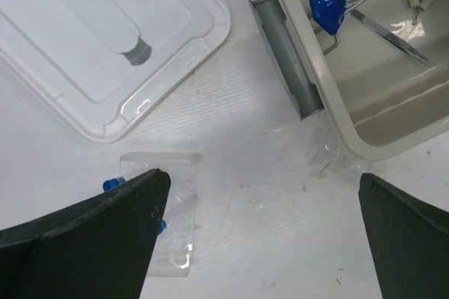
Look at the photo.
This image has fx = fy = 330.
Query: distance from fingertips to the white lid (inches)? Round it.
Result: 13 in.
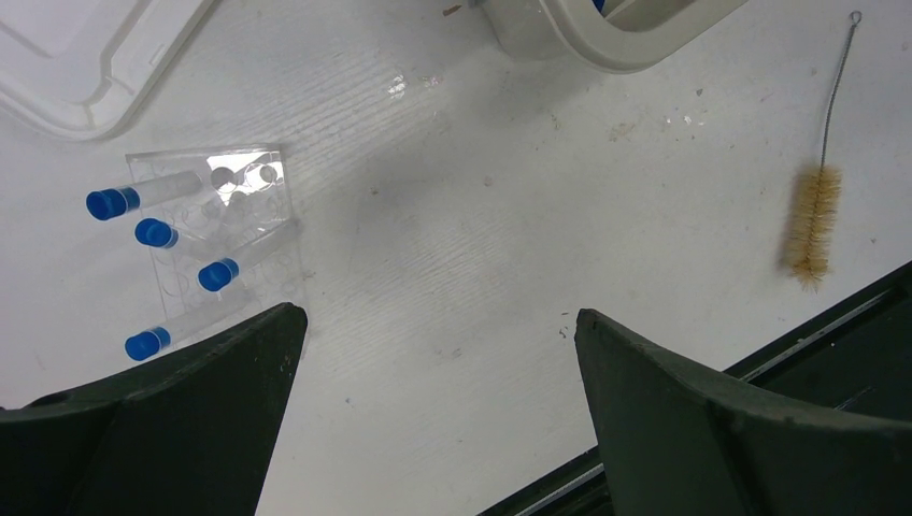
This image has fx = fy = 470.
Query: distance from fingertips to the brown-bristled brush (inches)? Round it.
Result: 15 in.
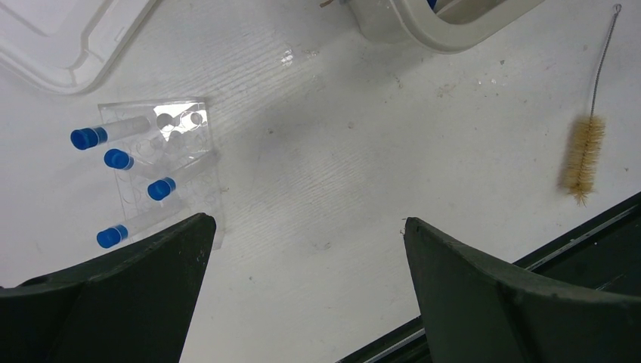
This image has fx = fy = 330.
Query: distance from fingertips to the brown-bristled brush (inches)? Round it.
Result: 15 in.
